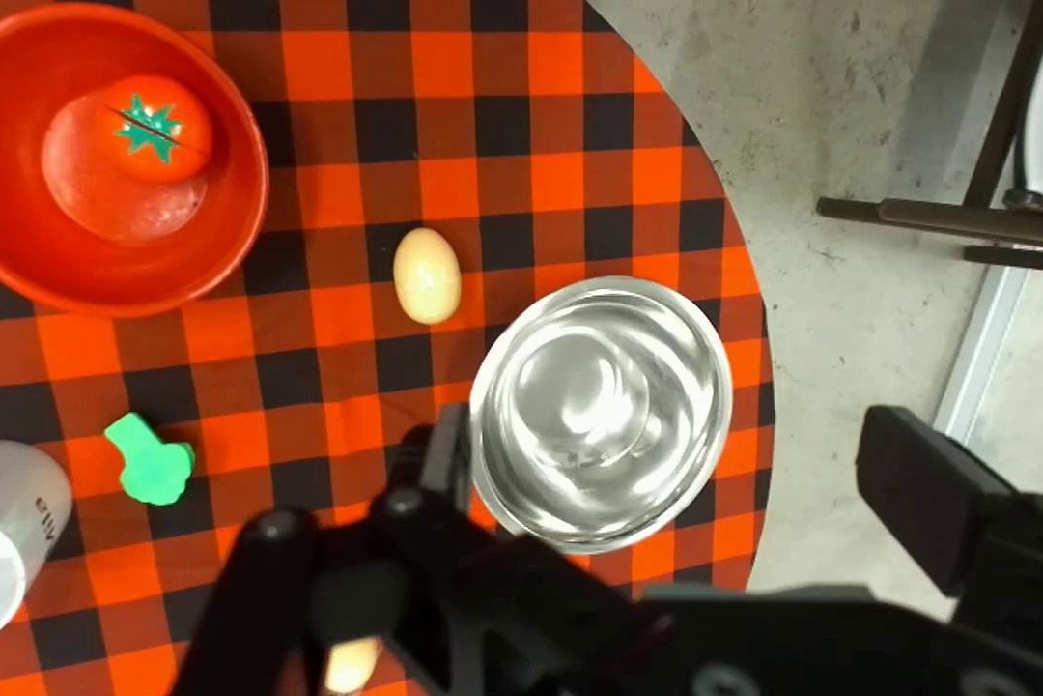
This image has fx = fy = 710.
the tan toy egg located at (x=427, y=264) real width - 4.5 cm
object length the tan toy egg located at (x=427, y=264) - 6.4 cm
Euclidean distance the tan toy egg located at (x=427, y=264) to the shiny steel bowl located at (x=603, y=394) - 18.5 cm
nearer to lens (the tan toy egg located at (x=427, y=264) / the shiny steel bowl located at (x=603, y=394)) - The tan toy egg
